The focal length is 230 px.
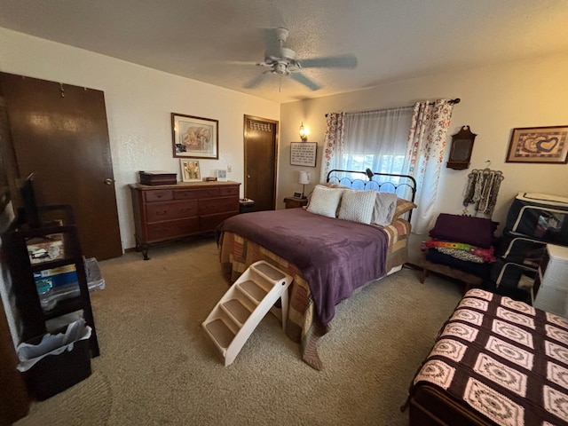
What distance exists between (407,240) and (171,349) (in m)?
2.79

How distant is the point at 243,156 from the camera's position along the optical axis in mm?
4277

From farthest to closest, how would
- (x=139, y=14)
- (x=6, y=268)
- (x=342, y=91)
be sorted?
(x=342, y=91) > (x=139, y=14) > (x=6, y=268)

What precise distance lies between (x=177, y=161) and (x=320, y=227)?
8.04 ft

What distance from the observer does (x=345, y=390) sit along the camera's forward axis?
1429mm

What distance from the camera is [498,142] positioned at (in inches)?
99.3

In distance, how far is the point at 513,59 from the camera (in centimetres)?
234

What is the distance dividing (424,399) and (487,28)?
256cm

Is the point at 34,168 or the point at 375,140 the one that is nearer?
the point at 34,168

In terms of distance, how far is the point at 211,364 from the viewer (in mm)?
1565

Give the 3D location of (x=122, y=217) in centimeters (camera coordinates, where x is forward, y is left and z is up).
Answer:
(316, 218, -7)

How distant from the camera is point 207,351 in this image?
5.45 ft

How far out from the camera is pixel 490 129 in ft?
8.38

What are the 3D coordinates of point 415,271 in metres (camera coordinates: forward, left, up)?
(3.08, -1.74, -0.77)

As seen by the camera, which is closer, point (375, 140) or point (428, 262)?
point (428, 262)

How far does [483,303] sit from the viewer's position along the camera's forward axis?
59.1 inches

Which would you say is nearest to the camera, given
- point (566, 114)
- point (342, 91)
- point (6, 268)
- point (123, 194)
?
point (6, 268)

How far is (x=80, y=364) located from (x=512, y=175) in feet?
13.2

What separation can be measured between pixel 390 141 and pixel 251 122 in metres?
2.43

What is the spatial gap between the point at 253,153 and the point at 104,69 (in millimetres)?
2372

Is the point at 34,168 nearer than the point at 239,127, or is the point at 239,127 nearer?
the point at 34,168

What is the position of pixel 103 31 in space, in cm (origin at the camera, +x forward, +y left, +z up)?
(212, 164, 165)

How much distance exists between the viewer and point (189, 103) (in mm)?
3457
